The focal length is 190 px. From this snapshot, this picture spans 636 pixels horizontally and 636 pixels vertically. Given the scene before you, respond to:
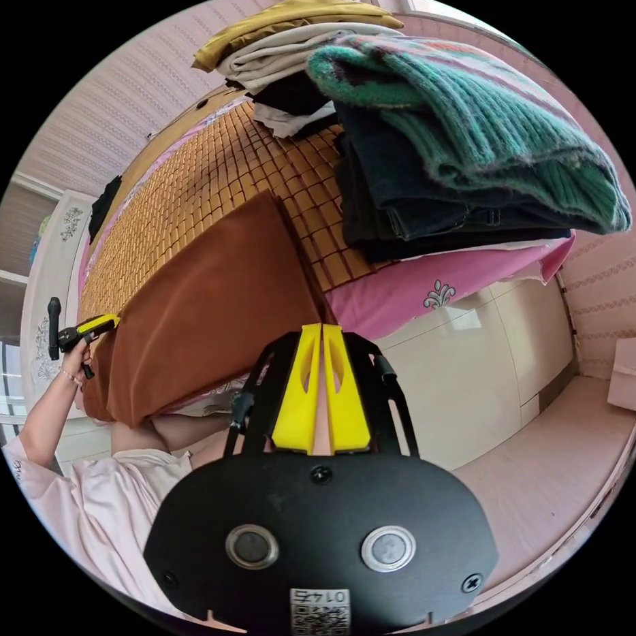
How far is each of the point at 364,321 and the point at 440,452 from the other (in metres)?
0.994

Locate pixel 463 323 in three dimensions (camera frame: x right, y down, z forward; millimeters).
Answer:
(684, 20, 745)

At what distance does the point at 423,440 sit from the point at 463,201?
1.026m

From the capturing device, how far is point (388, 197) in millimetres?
113

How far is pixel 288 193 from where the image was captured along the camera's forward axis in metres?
0.280

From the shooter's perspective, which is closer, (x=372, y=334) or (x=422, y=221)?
(x=422, y=221)

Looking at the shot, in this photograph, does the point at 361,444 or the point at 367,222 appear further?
the point at 367,222

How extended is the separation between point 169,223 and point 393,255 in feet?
1.738

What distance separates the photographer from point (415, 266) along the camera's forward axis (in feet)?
0.725

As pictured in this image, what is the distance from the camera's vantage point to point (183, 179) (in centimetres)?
40.3

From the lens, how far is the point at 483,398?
2.237 feet

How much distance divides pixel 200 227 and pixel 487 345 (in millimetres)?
1172

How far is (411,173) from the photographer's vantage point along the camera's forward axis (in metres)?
0.103

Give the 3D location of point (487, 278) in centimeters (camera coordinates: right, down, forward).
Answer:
(25.9, -6.2, 22.1)

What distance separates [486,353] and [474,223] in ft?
2.967

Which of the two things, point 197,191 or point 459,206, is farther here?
point 197,191

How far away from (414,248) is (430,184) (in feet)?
0.322

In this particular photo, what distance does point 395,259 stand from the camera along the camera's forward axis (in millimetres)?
208

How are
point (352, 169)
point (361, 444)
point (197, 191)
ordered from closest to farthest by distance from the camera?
point (361, 444)
point (352, 169)
point (197, 191)

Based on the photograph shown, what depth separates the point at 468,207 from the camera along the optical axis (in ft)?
0.360

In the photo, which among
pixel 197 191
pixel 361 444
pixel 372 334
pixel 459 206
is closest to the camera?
pixel 361 444

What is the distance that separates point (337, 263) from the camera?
24.3 cm

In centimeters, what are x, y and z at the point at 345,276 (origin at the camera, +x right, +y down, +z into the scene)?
(3.5, -5.3, 23.8)
